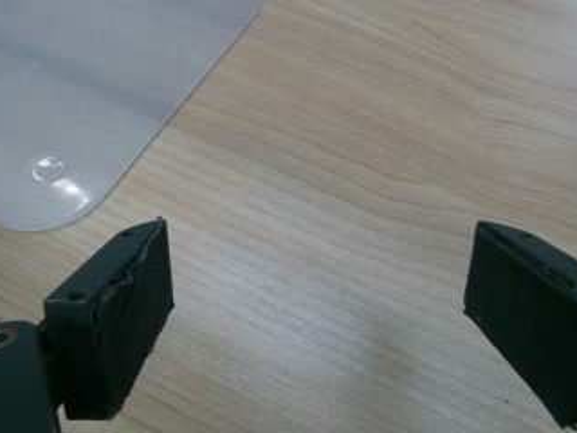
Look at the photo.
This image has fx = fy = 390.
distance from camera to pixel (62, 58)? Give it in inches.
7.2 inches.
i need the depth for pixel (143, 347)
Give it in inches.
3.2 inches.
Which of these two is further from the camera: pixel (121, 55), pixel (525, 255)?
Pixel (121, 55) is farther.
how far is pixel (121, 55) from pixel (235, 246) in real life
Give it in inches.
Around 4.5 inches, point to point.
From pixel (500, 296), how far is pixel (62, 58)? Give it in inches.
Looks like 8.1 inches.
